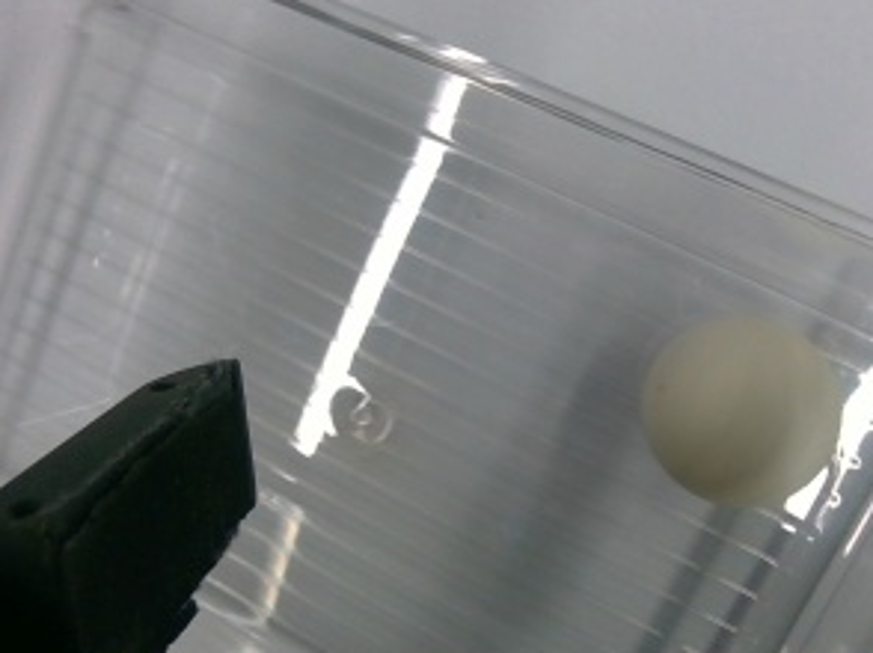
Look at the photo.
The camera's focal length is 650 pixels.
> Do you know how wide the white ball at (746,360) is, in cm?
4.0 cm.
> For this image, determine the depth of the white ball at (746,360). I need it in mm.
141 mm.
